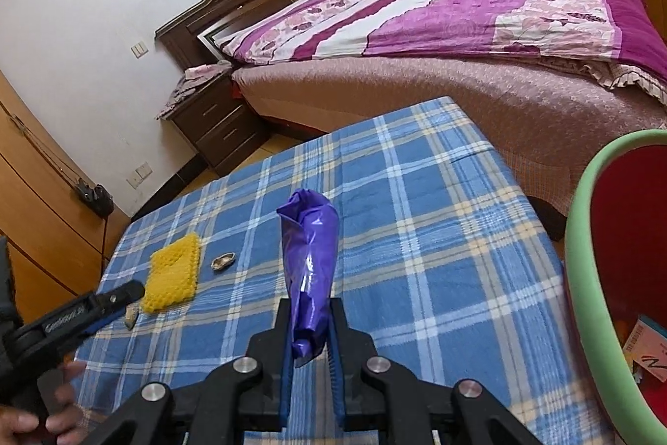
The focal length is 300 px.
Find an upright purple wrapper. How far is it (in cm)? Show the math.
Position in the image: (311, 268)
Edges: (284, 279), (334, 274)
Span in pixels = √((334 − 284)² + (279 − 274)²) = 50 px
Real span ≈ 2.1 cm
Distance from the camera = focal length × real span ÷ span in pixels = 300 × 2.1 ÷ 50 = 12.6 cm
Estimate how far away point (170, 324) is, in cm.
27.6
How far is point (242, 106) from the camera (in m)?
1.62
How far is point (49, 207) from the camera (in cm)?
88.6
